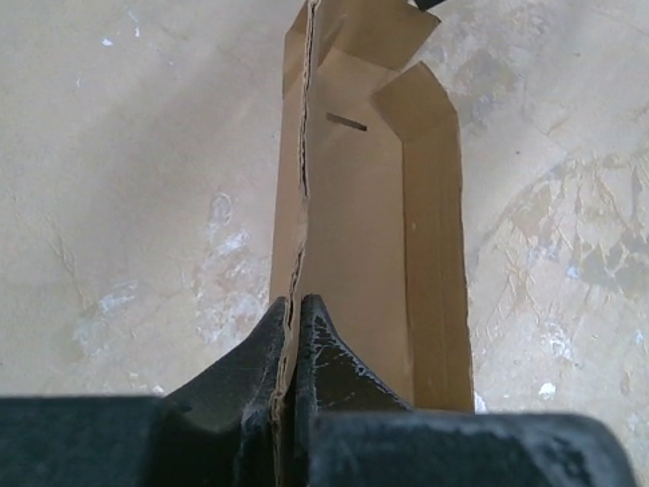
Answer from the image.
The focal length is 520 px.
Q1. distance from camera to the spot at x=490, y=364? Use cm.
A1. Around 31 centimeters

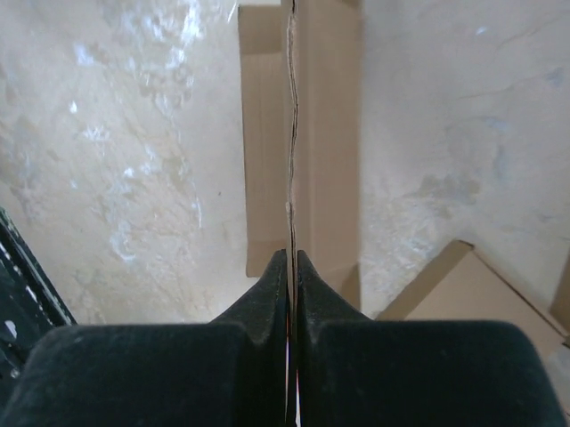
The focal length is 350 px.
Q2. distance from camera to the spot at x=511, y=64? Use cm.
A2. Around 32 centimeters

